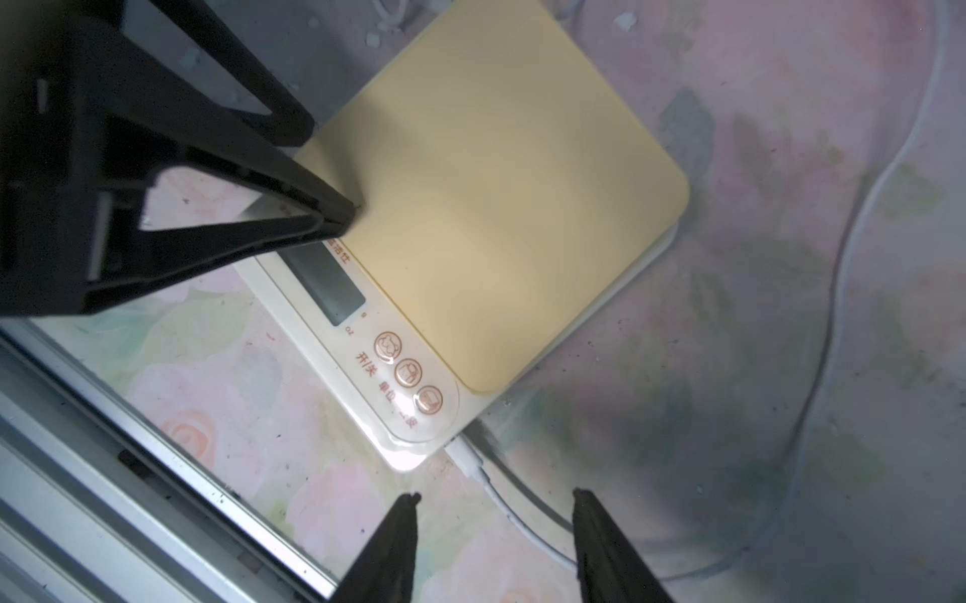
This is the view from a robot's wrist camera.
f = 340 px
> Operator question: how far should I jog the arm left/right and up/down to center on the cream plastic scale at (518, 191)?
Right by 11 mm; up by 67 mm.
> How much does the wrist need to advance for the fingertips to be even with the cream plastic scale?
Approximately 84 mm.
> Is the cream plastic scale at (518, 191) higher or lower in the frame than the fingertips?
Higher.
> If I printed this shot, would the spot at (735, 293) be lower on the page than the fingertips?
No.
